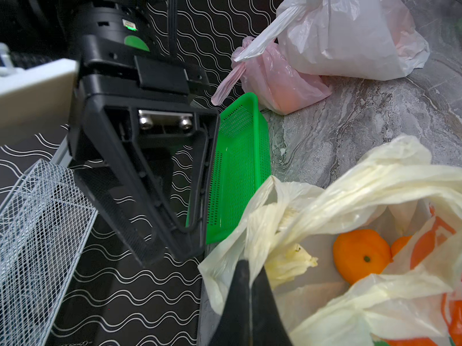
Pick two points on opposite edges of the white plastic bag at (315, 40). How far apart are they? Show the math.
True size ≈ 31.2 cm
Opposite edges: (254, 40), (425, 40)
Apparent size = 425 − 254 = 171 px
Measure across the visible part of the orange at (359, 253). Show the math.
True size ≈ 6.7 cm
Opposite edges: (334, 263), (387, 243)
Apparent size = √((387 − 334)² + (263 − 243)²) = 57 px
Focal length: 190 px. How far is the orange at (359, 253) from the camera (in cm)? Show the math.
Distance from the camera = focal length × true size ÷ apparent size = 190 × 6.7 ÷ 57 = 22.3 cm
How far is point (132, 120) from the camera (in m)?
0.087
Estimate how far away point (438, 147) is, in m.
0.287
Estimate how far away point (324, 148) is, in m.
0.423
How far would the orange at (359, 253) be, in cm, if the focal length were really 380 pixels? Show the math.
Distance from the camera = focal length × true size ÷ apparent size = 380 × 6.7 ÷ 57 = 44.7 cm
